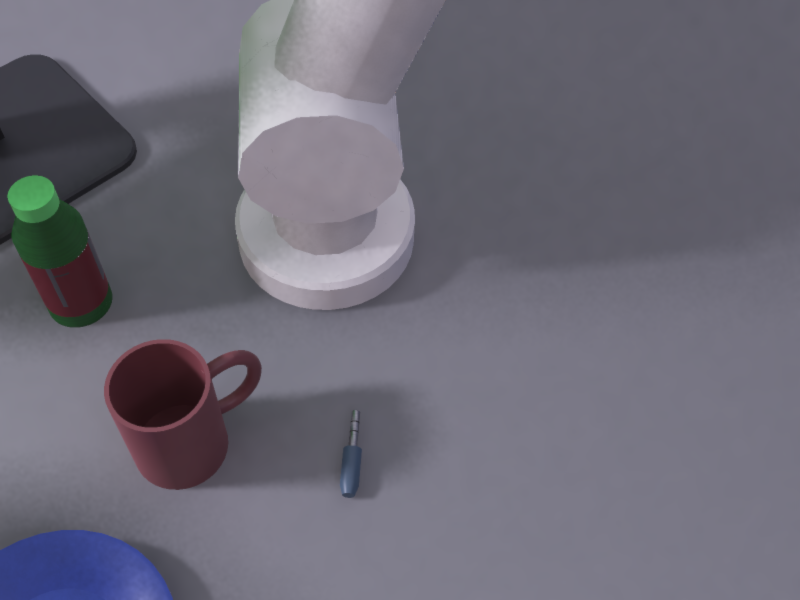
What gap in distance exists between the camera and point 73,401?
2.331 ft

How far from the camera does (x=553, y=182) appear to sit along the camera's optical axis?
2.736 ft

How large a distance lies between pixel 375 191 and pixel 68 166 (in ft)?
1.01

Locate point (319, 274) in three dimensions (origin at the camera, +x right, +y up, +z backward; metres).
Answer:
(-0.060, 0.019, -0.734)

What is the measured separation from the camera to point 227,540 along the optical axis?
65.6 cm

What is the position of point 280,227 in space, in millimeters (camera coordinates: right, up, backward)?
(-90, 55, -741)

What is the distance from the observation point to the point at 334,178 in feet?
2.11

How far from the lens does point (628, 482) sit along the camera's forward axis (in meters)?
0.69

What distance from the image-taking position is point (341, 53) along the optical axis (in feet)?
1.91

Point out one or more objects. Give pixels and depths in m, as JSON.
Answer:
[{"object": "bottle", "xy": [58, 253], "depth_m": 0.670}]

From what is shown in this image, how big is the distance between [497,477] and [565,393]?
3.38 inches

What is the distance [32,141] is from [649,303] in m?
0.53

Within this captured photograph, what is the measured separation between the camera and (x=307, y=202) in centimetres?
66.3

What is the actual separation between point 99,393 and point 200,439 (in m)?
0.12

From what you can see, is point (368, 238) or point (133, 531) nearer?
point (133, 531)

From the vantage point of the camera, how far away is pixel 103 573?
0.63 meters

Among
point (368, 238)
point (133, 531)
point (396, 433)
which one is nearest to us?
point (133, 531)

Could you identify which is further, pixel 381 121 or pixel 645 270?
pixel 645 270
